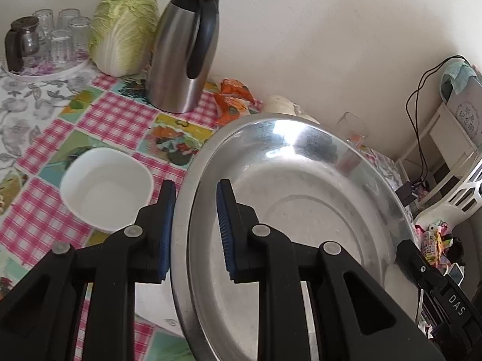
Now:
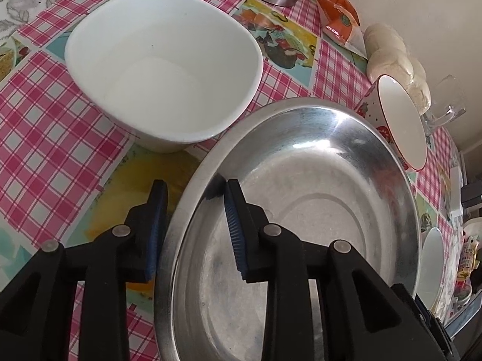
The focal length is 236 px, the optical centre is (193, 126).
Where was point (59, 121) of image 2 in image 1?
[56, 218]
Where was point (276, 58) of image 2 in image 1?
[176, 159]
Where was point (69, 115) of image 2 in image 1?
[60, 214]
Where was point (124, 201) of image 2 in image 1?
hidden
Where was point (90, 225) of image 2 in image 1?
hidden
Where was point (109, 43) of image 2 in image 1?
[75, 177]
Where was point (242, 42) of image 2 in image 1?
[138, 168]
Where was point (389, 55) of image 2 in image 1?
hidden
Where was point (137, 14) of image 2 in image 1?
[85, 159]
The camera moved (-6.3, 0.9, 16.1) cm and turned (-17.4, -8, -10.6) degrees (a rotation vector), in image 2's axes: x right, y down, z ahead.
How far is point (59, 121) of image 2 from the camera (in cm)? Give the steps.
Match in image 1: (56, 218)
Lens distortion: too large to triangulate
Estimated depth ≈ 15.4 cm
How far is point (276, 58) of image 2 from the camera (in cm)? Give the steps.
Match in image 1: (176, 159)
Lens distortion: too large to triangulate
Estimated depth ≈ 23.8 cm
